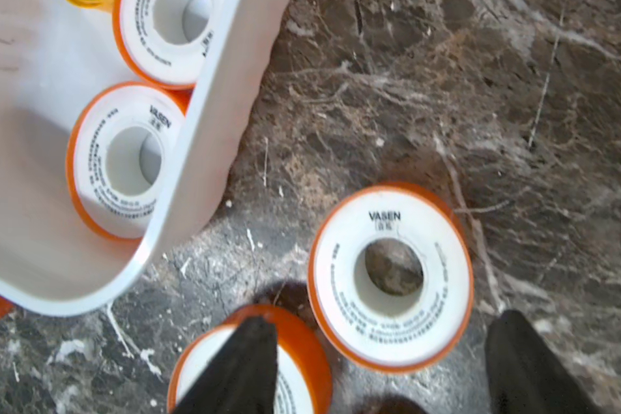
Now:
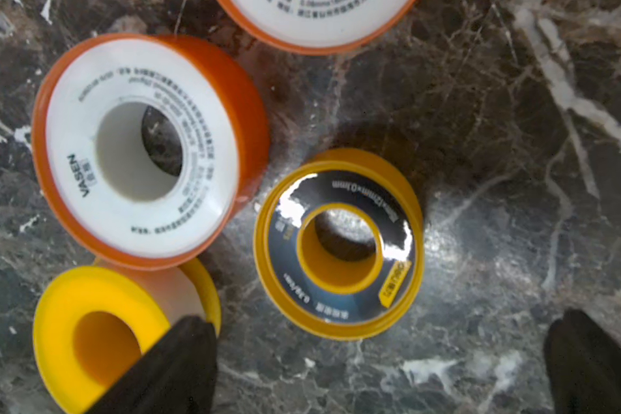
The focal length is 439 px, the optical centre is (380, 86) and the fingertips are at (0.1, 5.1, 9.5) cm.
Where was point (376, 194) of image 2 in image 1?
out of view
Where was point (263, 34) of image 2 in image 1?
[344, 347]
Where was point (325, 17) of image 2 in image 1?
[387, 343]
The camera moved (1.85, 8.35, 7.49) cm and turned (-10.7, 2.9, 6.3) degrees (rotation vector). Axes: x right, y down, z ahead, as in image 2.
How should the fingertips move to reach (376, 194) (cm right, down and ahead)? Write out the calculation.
In image 1: out of view, so can't triangulate
Depth by eye ≈ 13.9 cm
Right of the camera ≈ -0.1 cm
Down from the camera ≈ 3.2 cm
Offset = (right, down, depth) − fingertips = (-0.1, 3.2, 13.9) − (0.1, 5.1, 9.5) = (-0.2, -1.9, 4.4) cm
Between the fingers? no
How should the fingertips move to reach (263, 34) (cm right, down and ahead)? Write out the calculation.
In image 1: (344, 347)
Lens distortion: small, but non-square pixels can throw off triangulation
Depth by eye ≈ 12.8 cm
Right of the camera = (x − centre x) × depth ÷ focal length = (263 − 380) × 12.8 ÷ 439 = -3.4 cm
Down from the camera = (y − centre y) × depth ÷ focal length = (34 − 86) × 12.8 ÷ 439 = -1.5 cm
Offset = (right, down, depth) − fingertips = (-3.4, -1.5, 12.8) − (0.1, 5.1, 9.5) = (-3.5, -6.6, 3.3) cm
Between the fingers? no
